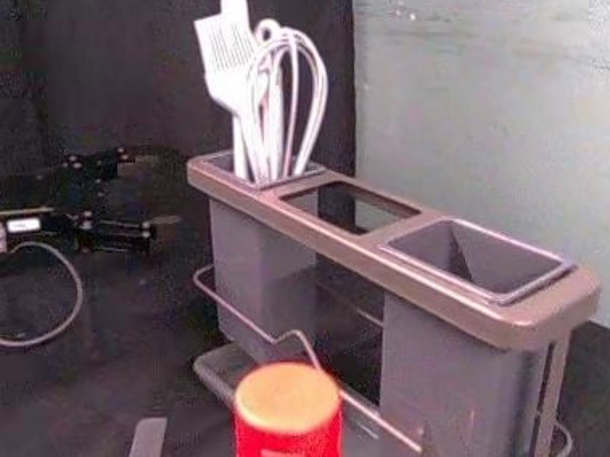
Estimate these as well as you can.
Q: For the log: distance between the bottle cap near column 287, row 427 and the point at column 308, row 393, in cm?
A: 1.5 cm
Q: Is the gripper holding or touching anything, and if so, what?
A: The gripper doesn't appear to be holding anything, and no contact can be clearly seen.
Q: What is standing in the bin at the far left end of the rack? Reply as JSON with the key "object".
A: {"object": "white kitchen utensils"}
Q: The bottle cap near column 287, row 427 — depth, in cm?
A: 16.3 cm
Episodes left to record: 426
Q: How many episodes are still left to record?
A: There are 426 episodes left to record.
Q: Quick one: the point at column 272, row 375 or the point at column 498, row 243, which is farther out from the camera?
A: The point at column 498, row 243
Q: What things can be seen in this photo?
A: There is a rack with grey bins, some white kitchen utensils, a red object with a round orange top, a cable and some black mechanical parts.
Q: Tell me how far into the scene the point at column 308, row 393 sits, measured from the camera. I need it in cm.
A: 17.5 cm
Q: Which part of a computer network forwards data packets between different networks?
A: A router
